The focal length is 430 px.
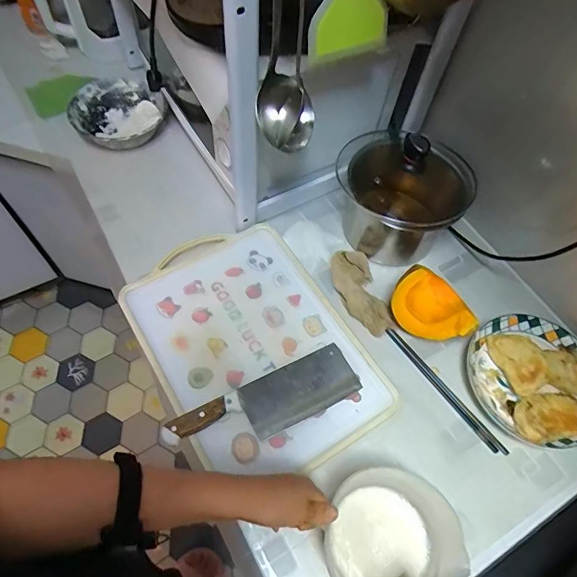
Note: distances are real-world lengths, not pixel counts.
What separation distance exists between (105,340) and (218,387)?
0.943 m

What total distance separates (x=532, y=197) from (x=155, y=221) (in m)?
0.869

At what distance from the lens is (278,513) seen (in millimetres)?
422

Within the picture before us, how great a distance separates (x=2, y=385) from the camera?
4.207ft

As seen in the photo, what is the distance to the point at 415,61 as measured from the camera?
28.11 inches

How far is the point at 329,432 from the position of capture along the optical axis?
57.9 centimetres

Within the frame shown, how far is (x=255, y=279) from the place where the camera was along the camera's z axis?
2.279 feet

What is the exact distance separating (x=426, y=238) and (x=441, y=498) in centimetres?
39.3

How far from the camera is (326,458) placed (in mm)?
569

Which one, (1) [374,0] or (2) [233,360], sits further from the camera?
(2) [233,360]

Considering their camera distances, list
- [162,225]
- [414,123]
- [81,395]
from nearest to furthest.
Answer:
1. [414,123]
2. [162,225]
3. [81,395]

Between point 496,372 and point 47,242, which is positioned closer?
point 496,372

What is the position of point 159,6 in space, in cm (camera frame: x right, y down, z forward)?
(-19.1, -41.5, 64.0)

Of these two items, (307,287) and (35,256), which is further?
(35,256)

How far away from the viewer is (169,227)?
113.9 centimetres

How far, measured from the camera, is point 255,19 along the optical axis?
47.3 centimetres

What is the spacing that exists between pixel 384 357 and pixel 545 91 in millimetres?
577

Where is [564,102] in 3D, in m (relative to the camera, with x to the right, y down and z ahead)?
(0.494, -0.332, 0.791)

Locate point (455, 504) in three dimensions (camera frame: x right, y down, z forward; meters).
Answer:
(0.222, 0.289, 0.564)

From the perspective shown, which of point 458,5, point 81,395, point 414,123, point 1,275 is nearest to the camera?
point 458,5

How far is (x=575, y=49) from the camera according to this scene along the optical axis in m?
0.750

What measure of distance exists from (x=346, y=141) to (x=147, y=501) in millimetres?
637

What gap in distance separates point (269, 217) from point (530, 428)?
0.513 metres
